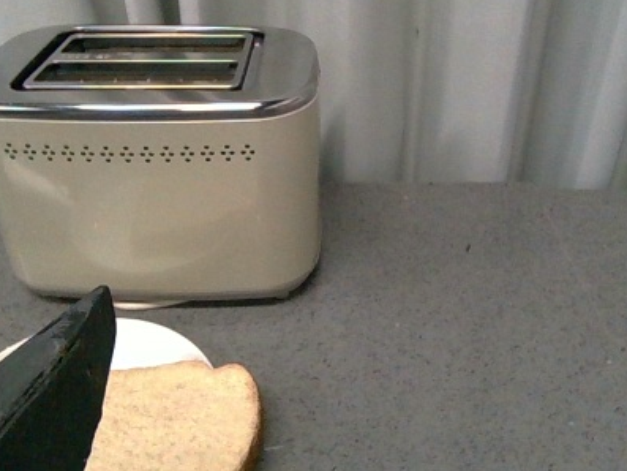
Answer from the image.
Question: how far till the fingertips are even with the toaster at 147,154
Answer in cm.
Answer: 29.1

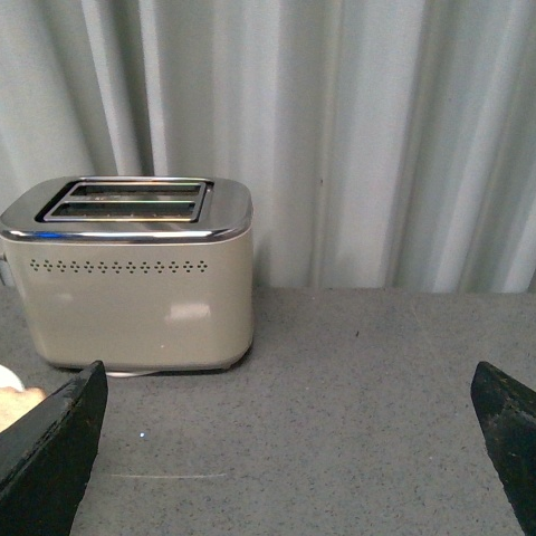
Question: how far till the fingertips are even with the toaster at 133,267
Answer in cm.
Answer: 29.2

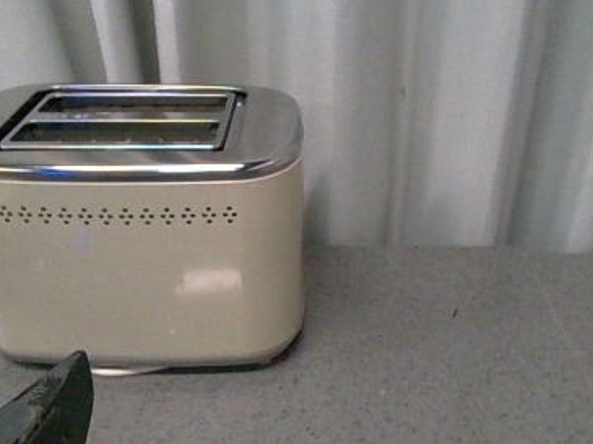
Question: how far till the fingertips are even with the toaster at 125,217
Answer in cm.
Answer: 29.1

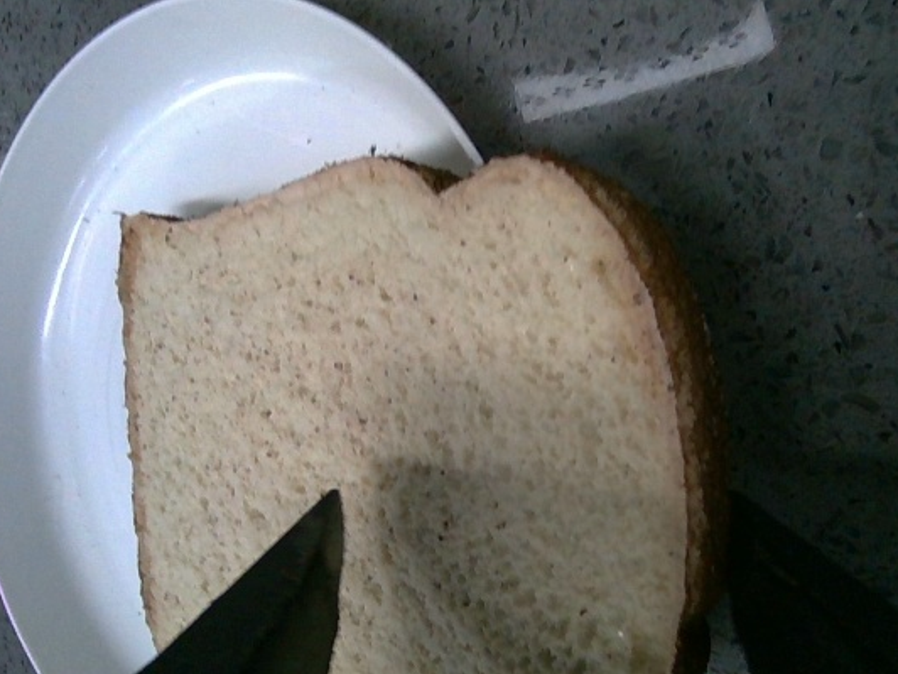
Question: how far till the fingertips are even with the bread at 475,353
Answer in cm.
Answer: 0.8

